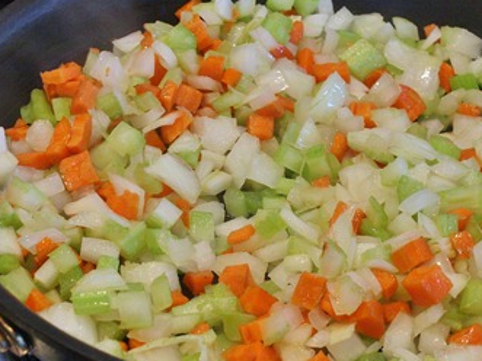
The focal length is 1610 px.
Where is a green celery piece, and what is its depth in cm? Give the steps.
Location: (363, 58)
Edges: (340, 54), (385, 63)
Size in the image = sqrt((385 - 340)^2 + (63 - 54)^2) = 46 px
Physical size: about 2.0 cm
Depth = focal length * physical size / size in the image = 1610 * 2.0 / 46 = 70.0 cm
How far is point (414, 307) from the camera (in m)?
0.598
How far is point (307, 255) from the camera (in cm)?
60.9
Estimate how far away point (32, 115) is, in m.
0.658
